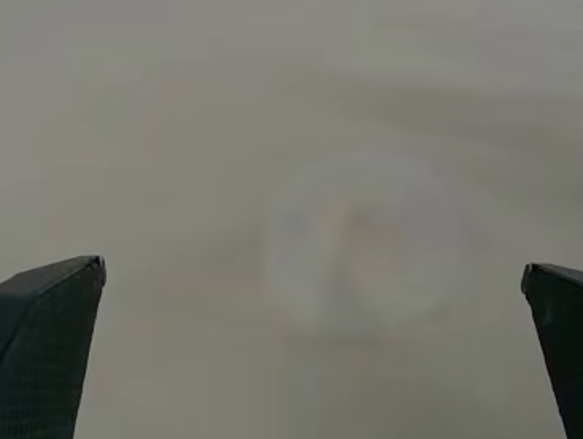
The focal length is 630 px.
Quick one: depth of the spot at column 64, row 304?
Around 8.1 centimetres.
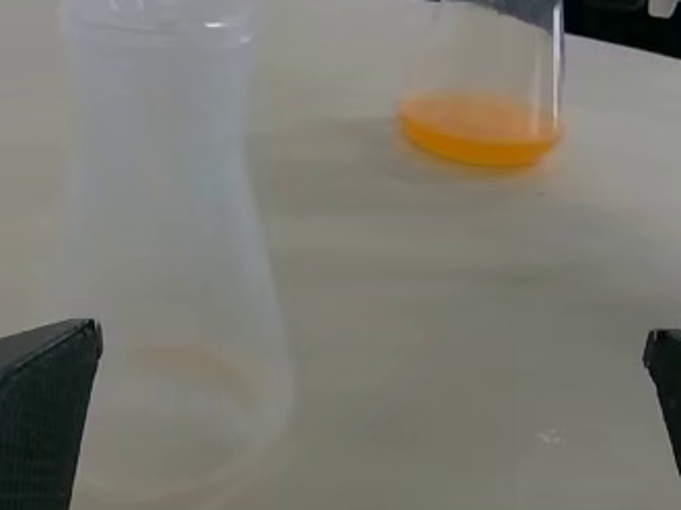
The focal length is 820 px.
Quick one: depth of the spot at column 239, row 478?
Around 21.1 centimetres.
